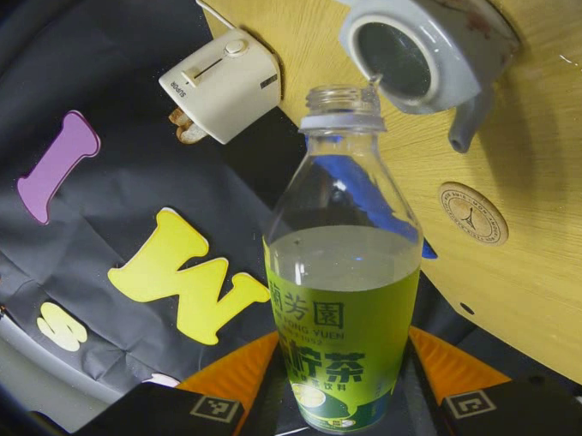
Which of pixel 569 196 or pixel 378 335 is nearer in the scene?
pixel 378 335

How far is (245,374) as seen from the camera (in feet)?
0.30

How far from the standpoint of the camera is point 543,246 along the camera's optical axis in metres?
0.20

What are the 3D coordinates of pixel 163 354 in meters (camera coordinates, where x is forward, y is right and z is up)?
(0.661, -0.410, -0.460)

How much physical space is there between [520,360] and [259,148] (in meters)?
1.03

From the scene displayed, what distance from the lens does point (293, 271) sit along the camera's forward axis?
86mm

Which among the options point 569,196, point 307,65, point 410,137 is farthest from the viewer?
point 307,65

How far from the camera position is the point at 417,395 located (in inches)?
2.91

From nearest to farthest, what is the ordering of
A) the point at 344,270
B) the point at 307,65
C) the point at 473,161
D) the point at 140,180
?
the point at 344,270 < the point at 473,161 < the point at 307,65 < the point at 140,180

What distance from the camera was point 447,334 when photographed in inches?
29.07

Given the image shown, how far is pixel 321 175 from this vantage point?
0.09m

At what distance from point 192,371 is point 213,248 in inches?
19.60

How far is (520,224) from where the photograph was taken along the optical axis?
8.28 inches

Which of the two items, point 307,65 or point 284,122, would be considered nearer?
point 307,65

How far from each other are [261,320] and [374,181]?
65.9cm

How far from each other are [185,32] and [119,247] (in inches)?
22.87

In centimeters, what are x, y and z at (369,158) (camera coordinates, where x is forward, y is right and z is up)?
(8.8, 2.6, 2.4)

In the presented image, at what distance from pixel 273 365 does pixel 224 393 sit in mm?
31

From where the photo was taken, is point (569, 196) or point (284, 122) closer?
point (569, 196)

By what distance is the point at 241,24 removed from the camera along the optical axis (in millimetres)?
349

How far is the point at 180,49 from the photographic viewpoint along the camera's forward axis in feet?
1.53

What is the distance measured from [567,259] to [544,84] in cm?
21.8

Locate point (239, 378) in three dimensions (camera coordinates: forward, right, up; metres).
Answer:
(0.090, -0.024, -0.072)
